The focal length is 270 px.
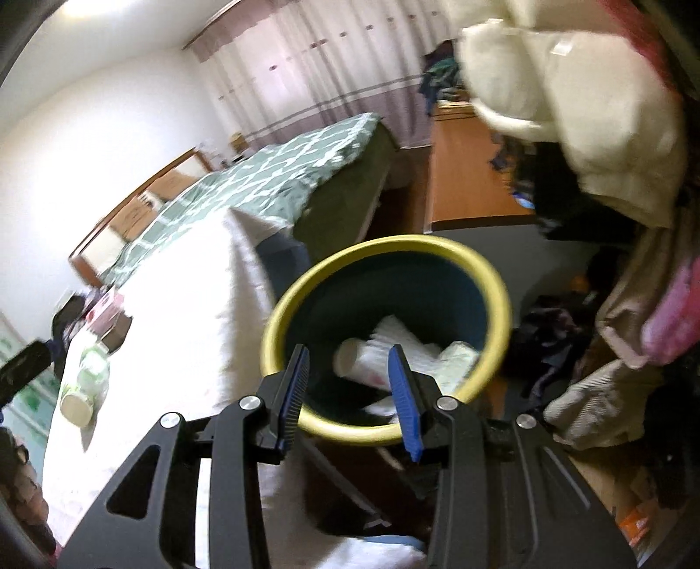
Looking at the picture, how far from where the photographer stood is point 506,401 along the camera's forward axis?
53.8cm

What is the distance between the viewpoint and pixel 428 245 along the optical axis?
27.9 cm

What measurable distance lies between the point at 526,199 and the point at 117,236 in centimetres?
274.6

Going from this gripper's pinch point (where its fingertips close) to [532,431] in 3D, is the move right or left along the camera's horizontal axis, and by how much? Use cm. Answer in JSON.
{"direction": "right", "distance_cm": 5.4}

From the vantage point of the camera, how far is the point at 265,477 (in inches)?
6.14

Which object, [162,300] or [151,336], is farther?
[162,300]

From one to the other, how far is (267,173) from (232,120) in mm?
2206

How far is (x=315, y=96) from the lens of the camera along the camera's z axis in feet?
7.690

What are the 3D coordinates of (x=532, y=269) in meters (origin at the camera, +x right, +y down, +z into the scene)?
(0.410, -0.037, 0.492)

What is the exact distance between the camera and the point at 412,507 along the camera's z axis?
21.93 inches

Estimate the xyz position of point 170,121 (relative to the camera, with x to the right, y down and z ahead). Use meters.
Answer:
(-2.022, -1.888, 2.143)

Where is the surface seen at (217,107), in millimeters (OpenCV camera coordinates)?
(-1680, -2317, 2625)

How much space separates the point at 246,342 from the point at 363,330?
163mm

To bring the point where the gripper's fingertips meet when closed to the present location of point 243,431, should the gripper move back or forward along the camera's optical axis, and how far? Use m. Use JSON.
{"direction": "back", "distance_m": 0.066}

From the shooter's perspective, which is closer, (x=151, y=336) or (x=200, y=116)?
(x=151, y=336)

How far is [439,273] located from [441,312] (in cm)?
5.7

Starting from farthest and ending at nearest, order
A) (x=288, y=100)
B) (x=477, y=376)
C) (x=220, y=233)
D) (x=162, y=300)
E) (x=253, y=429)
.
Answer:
(x=288, y=100)
(x=220, y=233)
(x=162, y=300)
(x=477, y=376)
(x=253, y=429)

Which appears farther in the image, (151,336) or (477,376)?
(151,336)

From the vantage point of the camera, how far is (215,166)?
2.755 meters

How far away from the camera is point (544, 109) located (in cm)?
14.3

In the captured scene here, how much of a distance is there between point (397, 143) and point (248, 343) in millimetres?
2129

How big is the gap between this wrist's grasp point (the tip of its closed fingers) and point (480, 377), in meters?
0.097

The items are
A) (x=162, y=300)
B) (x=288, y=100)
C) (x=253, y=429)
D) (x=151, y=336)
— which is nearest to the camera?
(x=253, y=429)

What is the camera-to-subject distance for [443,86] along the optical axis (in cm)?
139.9

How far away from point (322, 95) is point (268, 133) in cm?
84.4

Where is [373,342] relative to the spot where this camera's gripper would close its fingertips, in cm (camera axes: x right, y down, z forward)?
(3.3, 3.5, 21.2)

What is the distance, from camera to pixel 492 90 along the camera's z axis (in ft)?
0.616
